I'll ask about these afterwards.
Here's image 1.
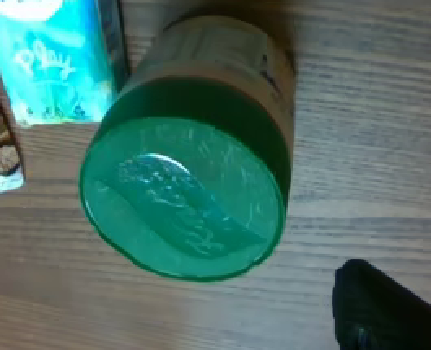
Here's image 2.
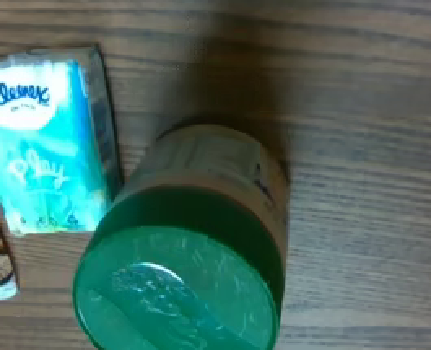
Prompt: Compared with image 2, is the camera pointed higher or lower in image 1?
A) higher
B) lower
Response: B

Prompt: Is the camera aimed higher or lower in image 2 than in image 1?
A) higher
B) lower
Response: A

